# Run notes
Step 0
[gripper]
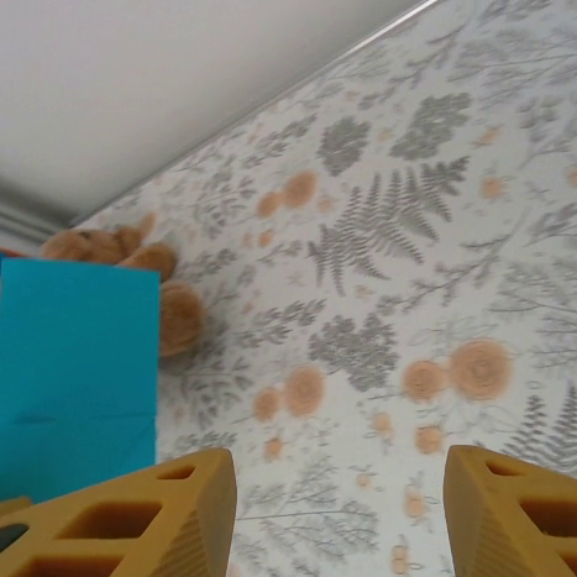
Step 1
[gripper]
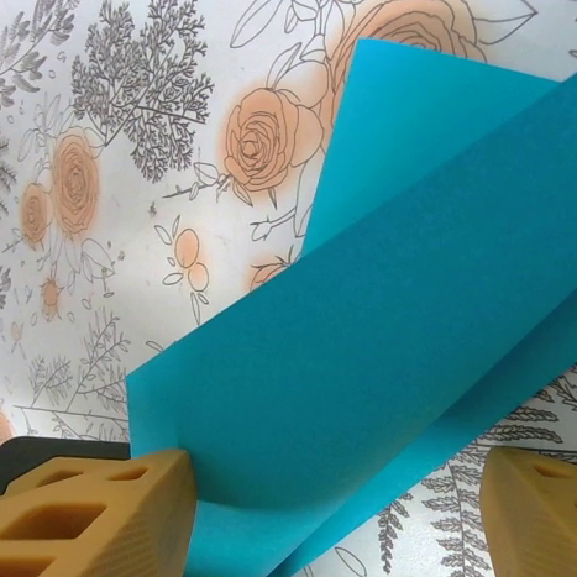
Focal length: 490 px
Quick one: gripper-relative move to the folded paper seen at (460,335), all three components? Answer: Right: 1.8 cm, up: 3.4 cm, back: 0.6 cm.
